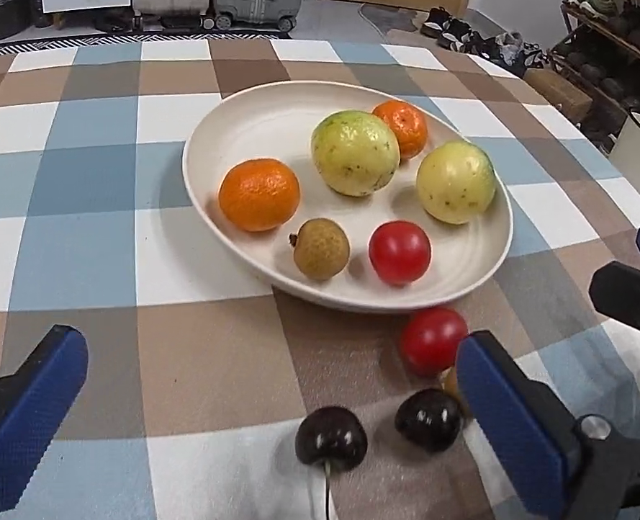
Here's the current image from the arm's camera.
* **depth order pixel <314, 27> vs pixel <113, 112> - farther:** Pixel <314, 27>.
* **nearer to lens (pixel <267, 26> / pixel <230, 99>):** Pixel <230, 99>.
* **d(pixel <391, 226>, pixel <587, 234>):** 0.220 meters.
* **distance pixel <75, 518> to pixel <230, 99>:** 0.292 meters.
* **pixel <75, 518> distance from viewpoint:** 0.145 meters.
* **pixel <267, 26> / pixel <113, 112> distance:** 1.630 meters.
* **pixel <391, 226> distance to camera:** 0.251 meters.
